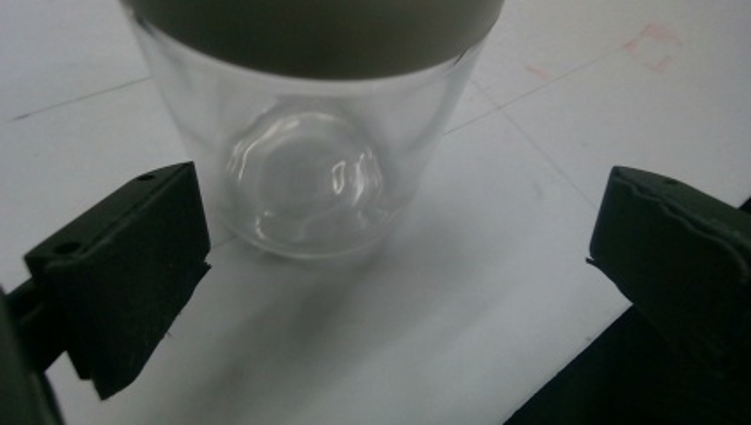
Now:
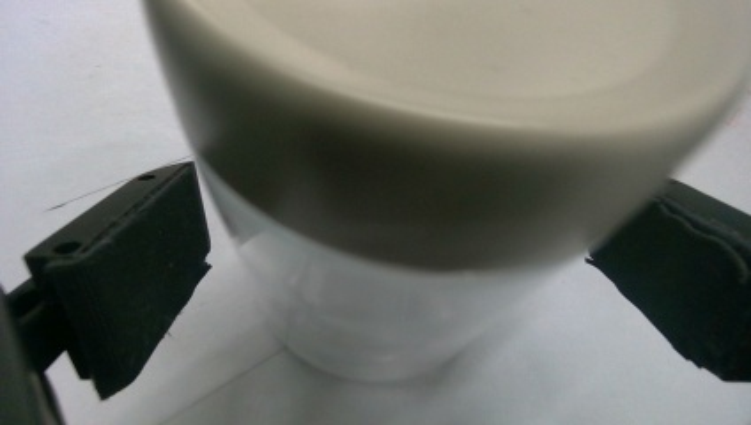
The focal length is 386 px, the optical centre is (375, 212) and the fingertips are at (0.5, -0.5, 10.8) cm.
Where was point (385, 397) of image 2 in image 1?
[333, 276]
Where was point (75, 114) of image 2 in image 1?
[36, 34]
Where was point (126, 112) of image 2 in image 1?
[88, 36]
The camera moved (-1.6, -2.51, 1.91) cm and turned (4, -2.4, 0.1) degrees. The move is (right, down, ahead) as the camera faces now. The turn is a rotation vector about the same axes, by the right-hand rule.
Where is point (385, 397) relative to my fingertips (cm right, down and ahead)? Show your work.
Same point in image 1: (333, 276)
Lens distortion: small
Without the rotation = (333, 276) rotated by (-4, 2.4, -0.1) degrees = (349, 304)
Shift in y = 304 − 397 = -93 px
Pixels from centre = 304 − 212 = 92 px
Depth = (focal length × move down − pixels from centre × move ahead) ÷ shift = (386 × (-2.51) − 92 × 1.91) ÷ (-93) = (-968.86 − 175.72) ÷ (-93) = -1144.58 ÷ (-93) = 12.3 cm
Right of the camera = (x − centre x) × depth ÷ focal length = (385 − 375) × 12.3 ÷ 386 = 0.3 cm
Down from the camera = (y − centre y) × depth ÷ focal length = (397 − 212) × 12.3 ÷ 386 = 5.9 cm
From the fingertips = (right, down, depth) − fingertips = (0.3, 5.9, 12.3) − (0.5, -0.5, 10.8) = (-0.2, 6.4, 1.5) cm
Is that point where the fingertips would close? no
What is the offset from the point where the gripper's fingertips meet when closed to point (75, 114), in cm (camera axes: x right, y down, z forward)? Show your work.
Same point in image 1: (36, 34)
Lens distortion: small
Without the rotation = (36, 34) rotated by (-4, 2.4, -0.1) degrees = (72, 72)
Shift in y = 72 − 114 = -42 px
Pixels from centre = 72 − 212 = -140 px
Depth = (focal length × move down − pixels from centre × move ahead) ÷ shift = (386 × (-2.51) − (-140) × 1.91) ÷ (-42) = (-968.86 − (-267.4)) ÷ (-42) = -701.46 ÷ (-42) = 16.7 cm
Right of the camera ≈ -13.2 cm
Down from the camera ≈ -4.3 cm
From the fingertips = (right, down, depth) − fingertips = (-13.2, -4.3, 16.7) − (0.5, -0.5, 10.8) = (-13.7, -3.8, 5.9) cm
Is that point where the fingertips would close? no
